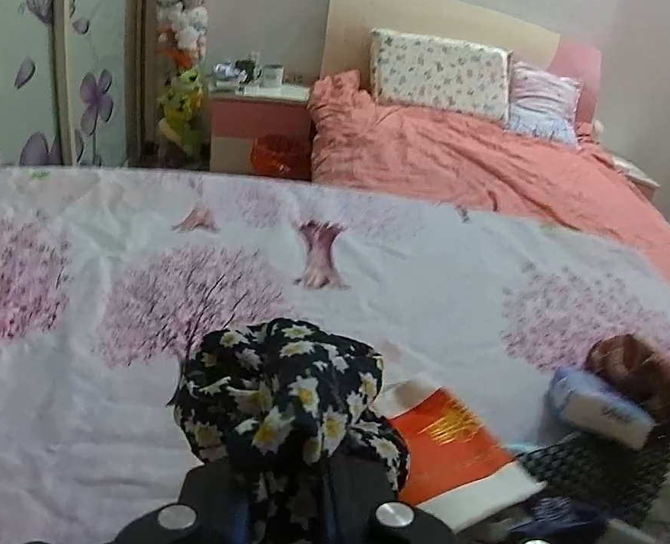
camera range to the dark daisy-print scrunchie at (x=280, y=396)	98 millimetres
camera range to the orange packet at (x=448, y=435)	191 millimetres
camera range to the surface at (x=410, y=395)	215 millimetres
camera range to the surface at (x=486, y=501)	157 millimetres
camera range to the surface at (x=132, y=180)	421 millimetres
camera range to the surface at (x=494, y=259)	408 millimetres
